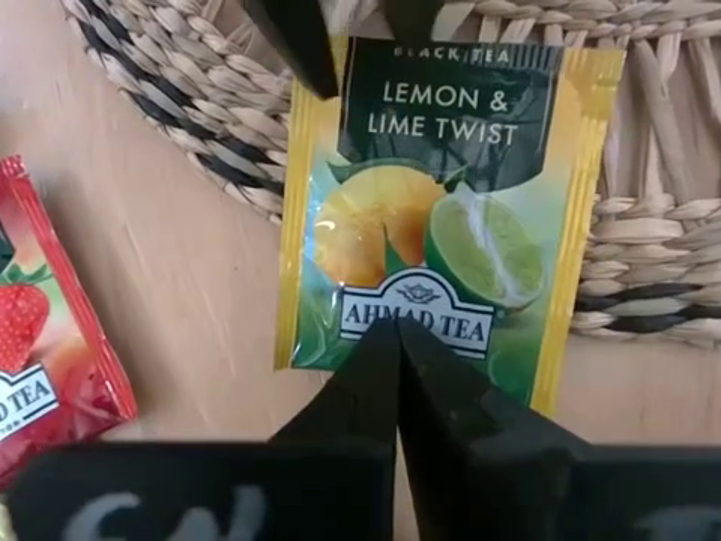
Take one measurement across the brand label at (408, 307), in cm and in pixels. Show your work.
True size ≈ 3.3 cm
Edges: (338, 296), (491, 320)
Apparent size = √((491 − 338)² + (320 − 296)²) = 155 px
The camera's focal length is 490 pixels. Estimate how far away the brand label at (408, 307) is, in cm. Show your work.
Distance = focal length × true size ÷ apparent size = 490 × 3.3 ÷ 155 = 10.4 cm
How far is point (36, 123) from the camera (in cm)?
12.8
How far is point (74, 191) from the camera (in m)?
0.126
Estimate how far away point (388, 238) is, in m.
0.106
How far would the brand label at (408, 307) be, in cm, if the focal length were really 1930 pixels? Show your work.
Distance = focal length × true size ÷ apparent size = 1930 × 3.3 ÷ 155 = 41.1 cm
